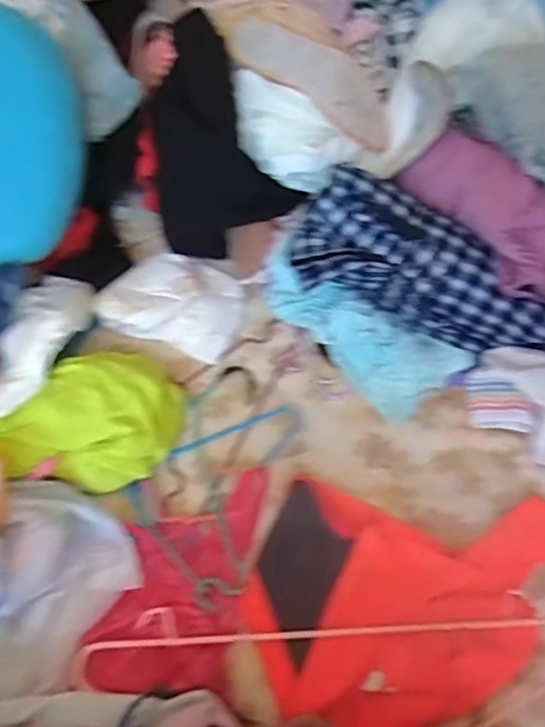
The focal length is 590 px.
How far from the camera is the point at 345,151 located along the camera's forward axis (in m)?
0.660

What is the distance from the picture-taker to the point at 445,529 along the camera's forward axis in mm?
577

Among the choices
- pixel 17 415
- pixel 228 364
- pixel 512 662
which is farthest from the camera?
pixel 228 364

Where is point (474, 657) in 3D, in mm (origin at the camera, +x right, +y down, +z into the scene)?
(170, 245, 511)

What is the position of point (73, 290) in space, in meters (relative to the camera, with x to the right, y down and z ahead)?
(-0.225, -0.083, 0.665)

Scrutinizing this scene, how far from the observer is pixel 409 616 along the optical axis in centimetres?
53.2

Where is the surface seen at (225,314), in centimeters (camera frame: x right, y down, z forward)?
(-5.4, -5.7, 68.3)

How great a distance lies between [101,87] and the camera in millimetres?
634

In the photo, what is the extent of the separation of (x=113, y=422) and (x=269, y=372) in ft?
0.583

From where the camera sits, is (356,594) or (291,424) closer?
(356,594)

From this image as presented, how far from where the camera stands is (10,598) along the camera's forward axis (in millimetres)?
522

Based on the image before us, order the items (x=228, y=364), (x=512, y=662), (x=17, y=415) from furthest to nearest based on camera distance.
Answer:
(x=228, y=364) → (x=17, y=415) → (x=512, y=662)

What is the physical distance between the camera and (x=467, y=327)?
60.1 cm

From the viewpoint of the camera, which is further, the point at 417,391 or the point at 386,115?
the point at 386,115

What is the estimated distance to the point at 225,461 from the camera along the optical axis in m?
0.610

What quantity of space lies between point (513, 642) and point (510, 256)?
344 mm

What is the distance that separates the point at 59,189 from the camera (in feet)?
2.129

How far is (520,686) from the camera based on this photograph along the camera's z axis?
1.726ft

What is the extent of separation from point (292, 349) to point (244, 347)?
2.16 inches

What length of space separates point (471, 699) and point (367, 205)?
0.442 m

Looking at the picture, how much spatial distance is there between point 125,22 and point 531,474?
0.778 metres

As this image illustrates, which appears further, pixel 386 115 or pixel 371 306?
pixel 386 115

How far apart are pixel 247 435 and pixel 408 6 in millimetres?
642
